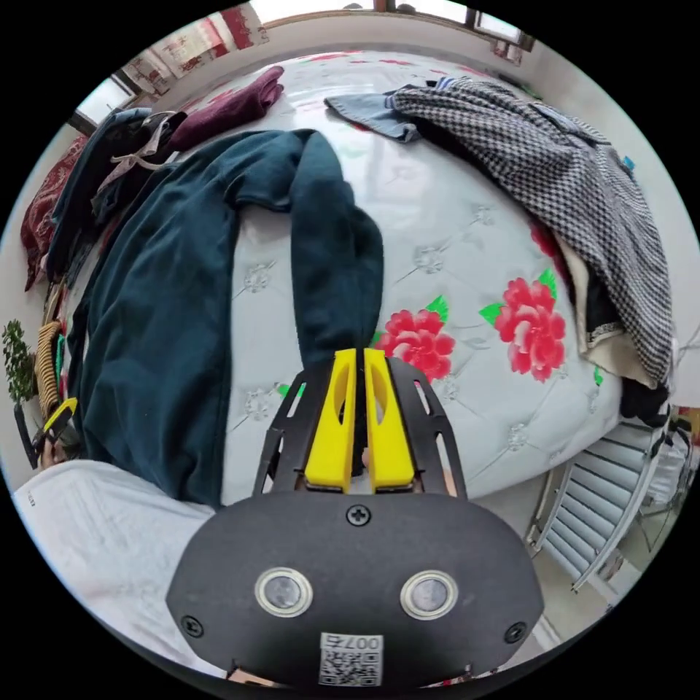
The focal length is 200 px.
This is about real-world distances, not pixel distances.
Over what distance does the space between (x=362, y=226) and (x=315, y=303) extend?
10.1 cm

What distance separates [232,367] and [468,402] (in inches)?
10.55

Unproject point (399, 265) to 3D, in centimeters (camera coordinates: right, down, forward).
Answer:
(5.3, -10.1, 20.7)

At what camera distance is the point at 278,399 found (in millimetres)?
208

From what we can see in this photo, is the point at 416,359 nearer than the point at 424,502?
No

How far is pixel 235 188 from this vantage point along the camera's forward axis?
7.61 inches

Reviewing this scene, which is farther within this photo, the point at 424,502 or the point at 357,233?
the point at 357,233

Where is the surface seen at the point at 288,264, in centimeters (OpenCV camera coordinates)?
(-7.2, -10.5, 21.2)

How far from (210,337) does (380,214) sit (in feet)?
0.827

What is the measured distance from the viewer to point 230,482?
20.8 centimetres

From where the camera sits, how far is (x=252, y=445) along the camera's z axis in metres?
0.206

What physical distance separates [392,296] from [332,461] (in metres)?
0.182

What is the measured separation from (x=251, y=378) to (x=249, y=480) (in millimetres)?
127

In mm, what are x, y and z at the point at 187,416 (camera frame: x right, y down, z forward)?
(-206, 74, 203)

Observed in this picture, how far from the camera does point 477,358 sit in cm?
20.1

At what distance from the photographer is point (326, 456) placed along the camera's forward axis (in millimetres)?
65

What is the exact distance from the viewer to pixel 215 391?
0.209 meters

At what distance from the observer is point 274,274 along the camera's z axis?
0.697 ft

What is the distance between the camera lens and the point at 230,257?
212 mm

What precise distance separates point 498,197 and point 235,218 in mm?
380

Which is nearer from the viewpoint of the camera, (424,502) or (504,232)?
(424,502)
